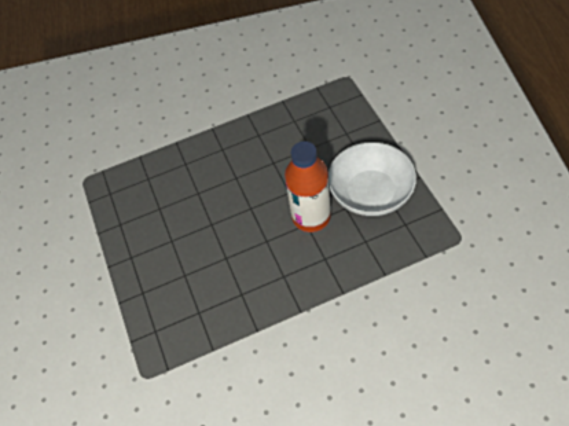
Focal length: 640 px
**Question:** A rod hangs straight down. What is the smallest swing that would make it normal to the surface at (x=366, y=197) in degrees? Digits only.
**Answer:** 0

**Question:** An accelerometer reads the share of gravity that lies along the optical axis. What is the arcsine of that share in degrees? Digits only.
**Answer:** 57

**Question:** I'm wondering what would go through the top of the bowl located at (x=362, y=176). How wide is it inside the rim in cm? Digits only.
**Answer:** 11.2

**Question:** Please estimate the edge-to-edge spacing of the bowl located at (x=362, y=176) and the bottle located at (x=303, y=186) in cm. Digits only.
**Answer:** 0.6

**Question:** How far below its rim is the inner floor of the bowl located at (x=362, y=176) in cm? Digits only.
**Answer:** 2.9

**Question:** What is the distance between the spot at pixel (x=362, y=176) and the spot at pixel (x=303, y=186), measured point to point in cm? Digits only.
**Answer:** 14.8

